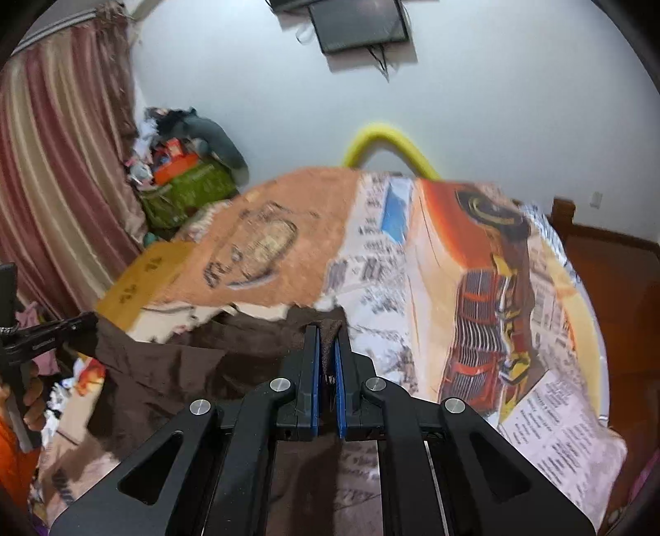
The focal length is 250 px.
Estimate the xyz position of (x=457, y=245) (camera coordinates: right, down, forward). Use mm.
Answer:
(219, -46, 371)

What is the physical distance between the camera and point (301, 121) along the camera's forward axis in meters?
1.181

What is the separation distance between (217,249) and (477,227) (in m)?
0.549

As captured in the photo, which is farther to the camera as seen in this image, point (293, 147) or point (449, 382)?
point (293, 147)

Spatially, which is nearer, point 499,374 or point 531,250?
point 499,374

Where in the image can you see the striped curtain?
(54, 164)

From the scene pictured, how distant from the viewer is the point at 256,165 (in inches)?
57.98

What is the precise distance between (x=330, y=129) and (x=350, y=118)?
122 mm

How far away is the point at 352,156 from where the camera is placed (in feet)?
4.004

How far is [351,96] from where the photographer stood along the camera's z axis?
1002mm

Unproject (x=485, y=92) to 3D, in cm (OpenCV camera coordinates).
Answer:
(72.4, -80.2, 73.3)

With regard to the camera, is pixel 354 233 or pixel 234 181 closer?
pixel 354 233

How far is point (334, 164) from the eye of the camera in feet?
4.262

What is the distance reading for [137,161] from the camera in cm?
132.3

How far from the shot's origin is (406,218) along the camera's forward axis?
449 mm

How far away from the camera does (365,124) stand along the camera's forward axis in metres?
1.083

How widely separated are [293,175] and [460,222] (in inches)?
17.73

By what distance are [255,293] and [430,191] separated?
1.269 ft
